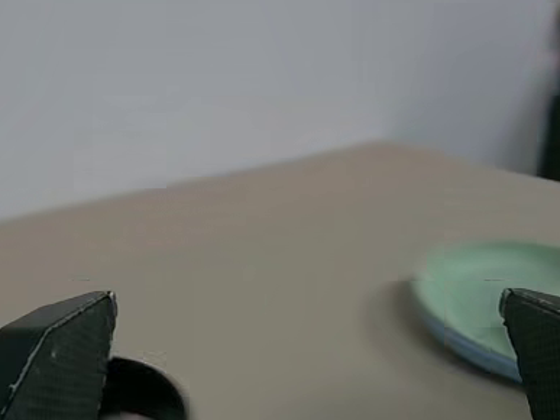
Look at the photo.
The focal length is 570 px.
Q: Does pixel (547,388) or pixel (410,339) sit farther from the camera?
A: pixel (410,339)
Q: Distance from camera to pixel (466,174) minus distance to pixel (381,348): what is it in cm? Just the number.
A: 44.4
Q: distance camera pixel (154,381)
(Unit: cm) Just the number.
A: 18.9
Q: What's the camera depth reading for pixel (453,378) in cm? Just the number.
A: 35.9
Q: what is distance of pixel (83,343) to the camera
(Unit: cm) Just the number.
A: 8.6
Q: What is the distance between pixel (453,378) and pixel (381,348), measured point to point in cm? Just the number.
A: 5.3
